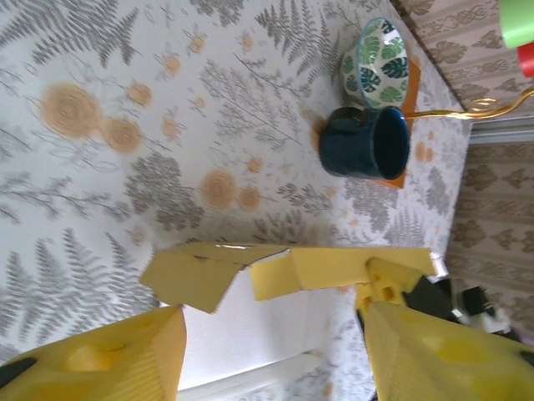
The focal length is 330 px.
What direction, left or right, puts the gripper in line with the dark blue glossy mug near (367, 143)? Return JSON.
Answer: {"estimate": "right"}
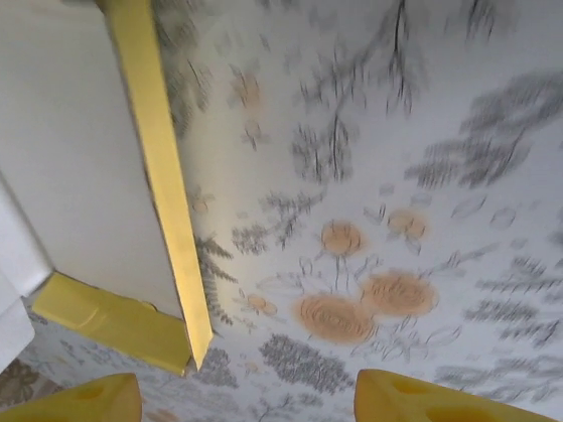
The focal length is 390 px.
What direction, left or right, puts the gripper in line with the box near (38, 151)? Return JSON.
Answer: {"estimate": "left"}
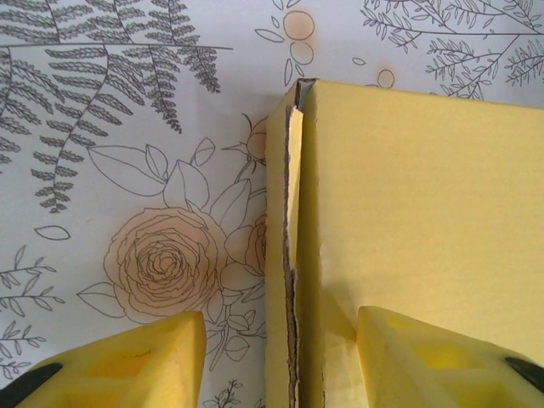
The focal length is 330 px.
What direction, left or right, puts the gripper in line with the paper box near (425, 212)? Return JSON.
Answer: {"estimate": "right"}
